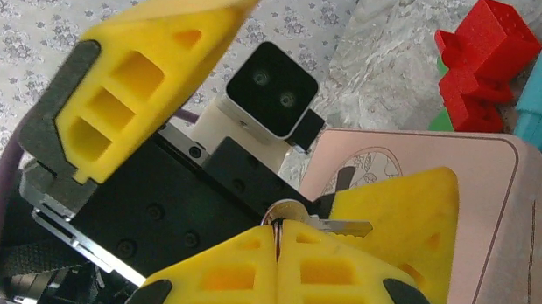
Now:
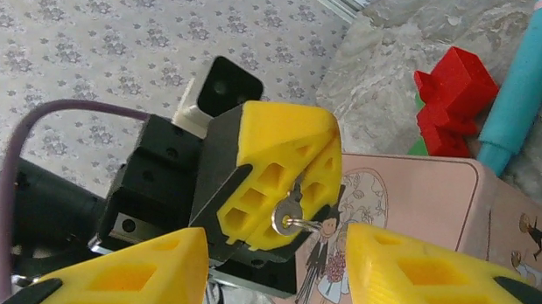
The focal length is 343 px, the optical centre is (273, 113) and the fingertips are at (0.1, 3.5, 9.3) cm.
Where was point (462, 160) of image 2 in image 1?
[496, 136]
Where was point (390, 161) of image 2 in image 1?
[408, 138]
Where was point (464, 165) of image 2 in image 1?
[499, 142]
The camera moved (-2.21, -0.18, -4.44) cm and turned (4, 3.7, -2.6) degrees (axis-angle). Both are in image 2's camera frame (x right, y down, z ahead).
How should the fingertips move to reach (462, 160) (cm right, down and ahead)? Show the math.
In image 1: (496, 136)
Lens distortion: small
Corrected for the turn = (496, 136) rotated by (-4, -3.7, 2.6) degrees = (466, 168)
Disparity in y = 168 - 160 = 8 px, too small to triangulate
Depth by eye ≈ 24.0 cm
Right of the camera ≈ 13.4 cm
Down from the camera ≈ 3.3 cm
From the fingertips = (right, down, depth) - fingertips = (13.4, 3.3, 24.0) - (0.1, 3.5, 9.3) = (13.3, -0.2, 14.7) cm
If I closed now, would that point be between the fingertips? no
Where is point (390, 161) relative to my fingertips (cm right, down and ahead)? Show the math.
In image 1: (408, 138)
Lens distortion: small
Corrected for the turn = (408, 138) rotated by (-4, -3.7, 2.6) degrees = (382, 167)
Disparity in x = 382 - 390 = -8 px, too small to triangulate
Depth by eye ≈ 30.5 cm
Right of the camera = (x - centre x) × depth / focal length = (390 - 273) × 30.5 / 343 = 10.4 cm
Down from the camera = (y - centre y) × depth / focal length = (161 - 113) × 30.5 / 343 = 4.3 cm
From the fingertips = (right, down, depth) - fingertips = (10.4, 4.3, 30.5) - (0.1, 3.5, 9.3) = (10.3, 0.8, 21.2) cm
If I closed now, would that point be between the fingertips? no
